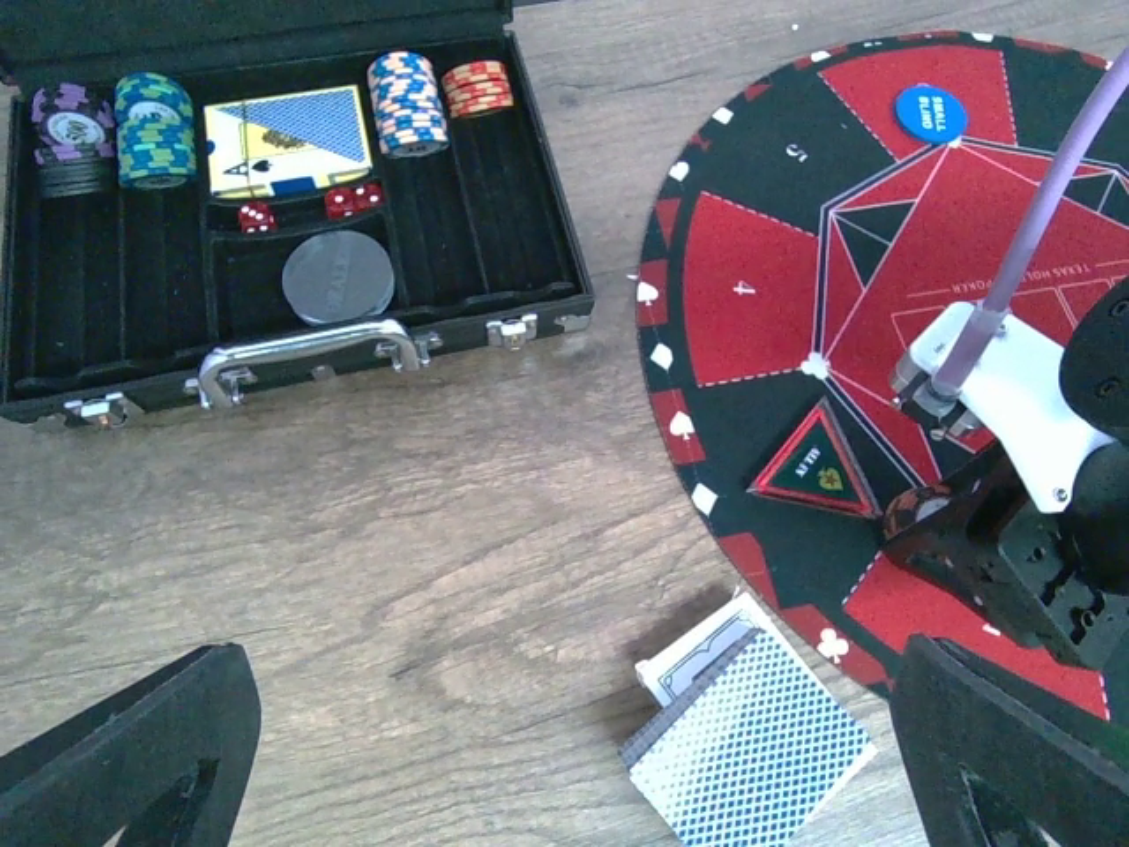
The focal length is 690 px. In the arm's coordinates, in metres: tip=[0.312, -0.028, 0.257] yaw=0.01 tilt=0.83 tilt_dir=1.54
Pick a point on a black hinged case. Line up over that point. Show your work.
Black hinged case: at (531, 265)
Going straight down, the gripper lands at: (552, 704)
Offset right in the picture ~ -0.014 m
Offset up in the picture ~ 0.235 m
Picture right, in the arm's axes = (cos(yaw), sin(yaw)) = (cos(0.01), sin(0.01)) = (1.000, 0.010)
Picture up, in the arm's axes = (-sin(yaw), cos(yaw)) = (-0.010, 1.000)
Move = offset right * picture right + offset up * picture up = -0.014 * (1.000, 0.010) + 0.235 * (-0.010, 1.000) = (-0.016, 0.235) m
New position = tip + move = (0.312, -0.028) + (-0.016, 0.235) = (0.296, 0.207) m
Length of the move = sqrt((-0.016)**2 + 0.235**2) = 0.236 m
Lined up to begin with (within 0.02 m)? 0.236 >= 0.02, so no
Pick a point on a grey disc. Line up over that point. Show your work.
Grey disc: at (339, 276)
Going straight down, the gripper lands at: (552, 704)
Offset right in the picture ~ -0.119 m
Offset up in the picture ~ 0.221 m
Picture right, in the arm's axes = (cos(yaw), sin(yaw)) = (cos(0.01), sin(0.01)) = (1.000, 0.010)
Picture up, in the arm's axes = (-sin(yaw), cos(yaw)) = (-0.010, 1.000)
Move = offset right * picture right + offset up * picture up = -0.119 * (1.000, 0.010) + 0.221 * (-0.010, 1.000) = (-0.121, 0.220) m
New position = tip + move = (0.312, -0.028) + (-0.121, 0.220) = (0.191, 0.192) m
Length of the move = sqrt((-0.121)**2 + 0.220**2) = 0.251 m
Lined up to begin with (within 0.02 m)? 0.251 >= 0.02, so no
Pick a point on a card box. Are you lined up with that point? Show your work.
Card box: at (286, 140)
Going straight down, the gripper lands at: (552, 704)
Offset right in the picture ~ -0.158 m
Offset up in the picture ~ 0.308 m
Picture right, in the arm's axes = (cos(yaw), sin(yaw)) = (cos(0.01), sin(0.01)) = (1.000, 0.010)
Picture up, in the arm's axes = (-sin(yaw), cos(yaw)) = (-0.010, 1.000)
Move = offset right * picture right + offset up * picture up = -0.158 * (1.000, 0.010) + 0.308 * (-0.010, 1.000) = (-0.161, 0.306) m
New position = tip + move = (0.312, -0.028) + (-0.161, 0.306) = (0.151, 0.278) m
Length of the move = sqrt((-0.161)**2 + 0.306**2) = 0.346 m
Lined up (within 0.02 m)? 0.346 >= 0.02, so no
